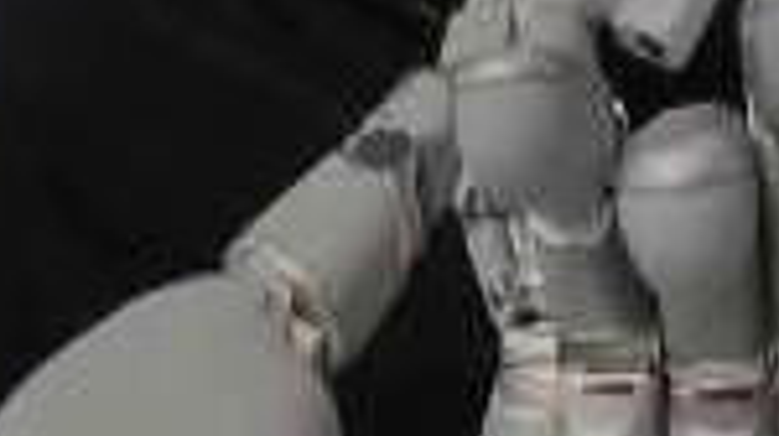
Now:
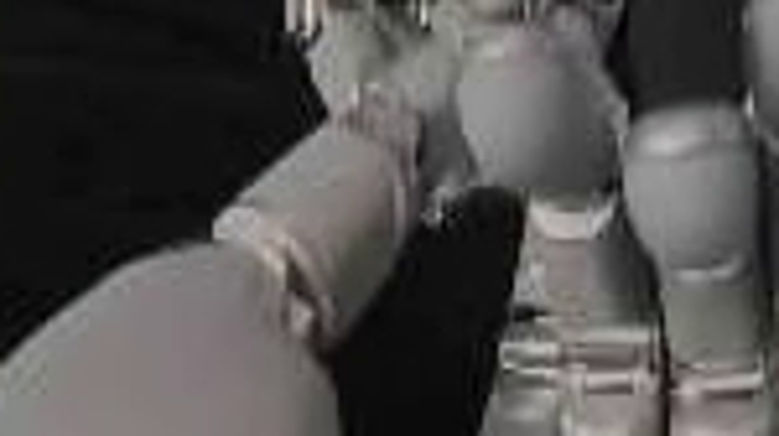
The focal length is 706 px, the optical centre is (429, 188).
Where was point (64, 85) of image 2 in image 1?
[192, 53]
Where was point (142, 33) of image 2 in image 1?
[276, 36]
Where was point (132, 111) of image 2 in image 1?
[250, 105]
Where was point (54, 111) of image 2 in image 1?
[177, 73]
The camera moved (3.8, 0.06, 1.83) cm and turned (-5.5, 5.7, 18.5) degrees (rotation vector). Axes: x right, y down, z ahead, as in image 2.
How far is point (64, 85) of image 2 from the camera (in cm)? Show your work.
Same point in image 1: (192, 53)
Lens distortion: too large to triangulate
Estimated depth ≈ 116.1 cm
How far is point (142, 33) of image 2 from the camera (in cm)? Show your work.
Same point in image 1: (276, 36)
Lens distortion: too large to triangulate
Estimated depth ≈ 129.7 cm
